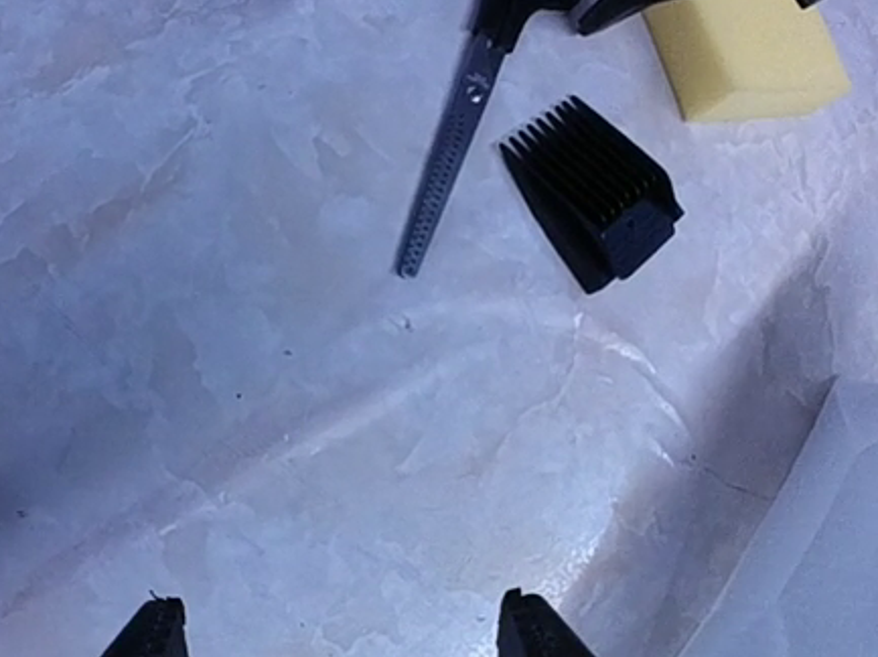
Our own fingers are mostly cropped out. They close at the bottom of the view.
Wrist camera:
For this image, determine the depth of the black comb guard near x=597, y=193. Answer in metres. 0.229 m.
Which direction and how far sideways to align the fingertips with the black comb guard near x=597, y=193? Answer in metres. Right by 0.088 m.
